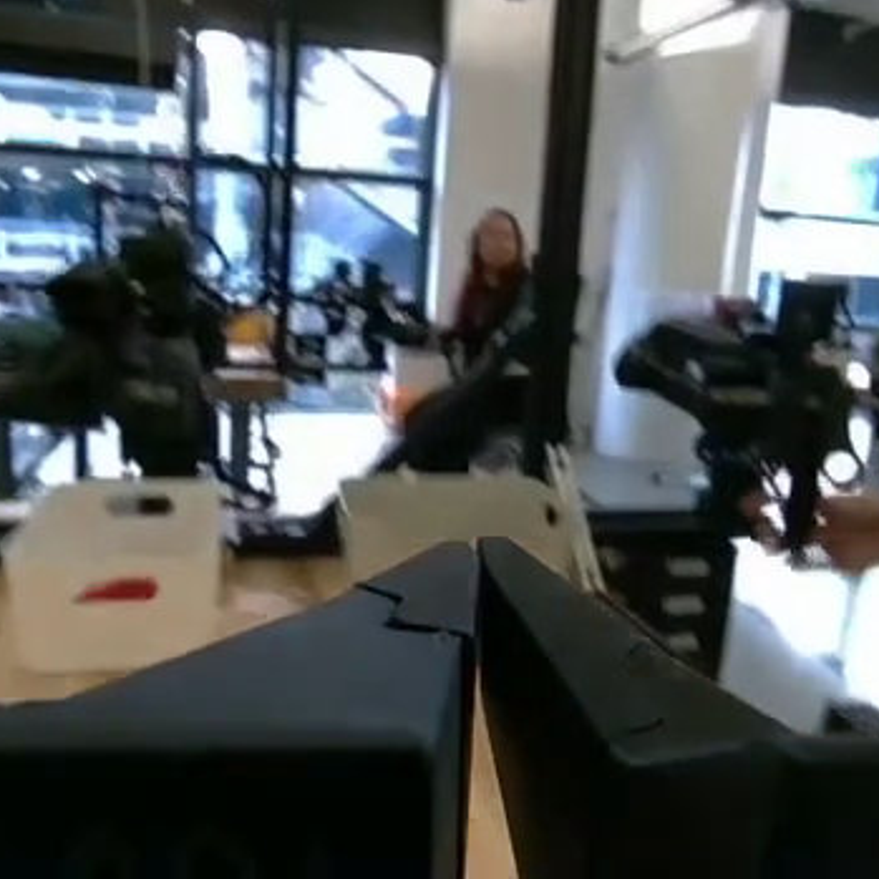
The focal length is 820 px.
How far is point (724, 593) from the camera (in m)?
0.896
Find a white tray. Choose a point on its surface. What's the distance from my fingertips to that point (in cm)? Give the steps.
Where the fingertips would meet: at (471, 576), depth: about 11.0 cm
White tray: at (122, 572), depth: about 52.9 cm
Forward = object depth - fingertip depth = 52.9 - 11.0 = 41.9 cm
Right of the fingertips: about -18.8 cm
Down from the fingertips: about 7.2 cm
Distance = sqrt(forward^2 + right^2 + down^2) = sqrt(41.9^2 + (-18.8)^2 + 7.2^2) = 46.5 cm
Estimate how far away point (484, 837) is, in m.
0.408
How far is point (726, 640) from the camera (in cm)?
90.7
